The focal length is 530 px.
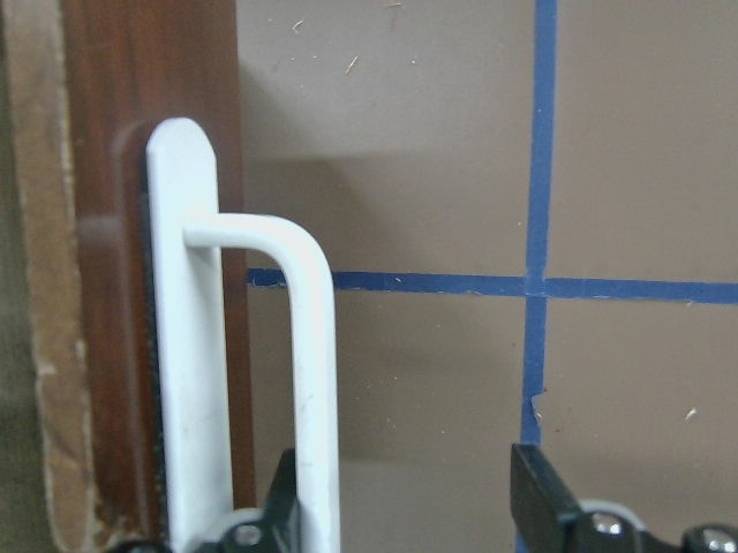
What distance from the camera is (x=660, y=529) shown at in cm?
26.4

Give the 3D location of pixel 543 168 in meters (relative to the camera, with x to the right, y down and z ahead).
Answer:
(0.081, -0.051, 0.258)

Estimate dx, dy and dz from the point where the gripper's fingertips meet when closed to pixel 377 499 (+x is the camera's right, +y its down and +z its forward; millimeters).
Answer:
(-10, 63, 129)

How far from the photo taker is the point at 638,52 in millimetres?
245

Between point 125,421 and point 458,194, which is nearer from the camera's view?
point 125,421

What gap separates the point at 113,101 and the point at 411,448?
0.225 m

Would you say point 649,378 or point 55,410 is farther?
point 649,378

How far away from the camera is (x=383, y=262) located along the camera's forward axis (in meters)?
0.276

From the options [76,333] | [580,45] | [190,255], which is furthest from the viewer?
[580,45]

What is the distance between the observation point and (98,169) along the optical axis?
11.3cm

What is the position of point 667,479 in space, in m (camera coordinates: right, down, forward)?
(0.143, 0.102, 0.261)

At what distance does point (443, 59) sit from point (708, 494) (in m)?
0.249

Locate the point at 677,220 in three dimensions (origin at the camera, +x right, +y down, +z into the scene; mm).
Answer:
(141, -25, 249)

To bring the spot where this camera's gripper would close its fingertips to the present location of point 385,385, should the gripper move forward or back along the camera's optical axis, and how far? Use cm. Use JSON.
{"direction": "forward", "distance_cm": 12.3}

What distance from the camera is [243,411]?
0.580 feet

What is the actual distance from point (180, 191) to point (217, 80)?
4.5cm

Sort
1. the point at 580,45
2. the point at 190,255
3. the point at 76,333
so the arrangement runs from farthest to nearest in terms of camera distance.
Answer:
the point at 580,45
the point at 190,255
the point at 76,333

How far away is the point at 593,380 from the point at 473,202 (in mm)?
106

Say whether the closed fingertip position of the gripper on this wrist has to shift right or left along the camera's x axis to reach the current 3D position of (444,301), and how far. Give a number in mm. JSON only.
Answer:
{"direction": "right", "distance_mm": 24}

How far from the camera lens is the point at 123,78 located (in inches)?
4.71

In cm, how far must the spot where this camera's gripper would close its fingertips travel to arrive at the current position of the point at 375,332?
12.5

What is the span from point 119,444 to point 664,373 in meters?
0.240

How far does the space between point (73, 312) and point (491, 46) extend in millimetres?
222

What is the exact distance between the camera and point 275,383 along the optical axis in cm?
29.3

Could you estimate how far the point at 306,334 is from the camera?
0.440 feet

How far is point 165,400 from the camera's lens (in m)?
0.131

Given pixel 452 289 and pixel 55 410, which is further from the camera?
pixel 452 289
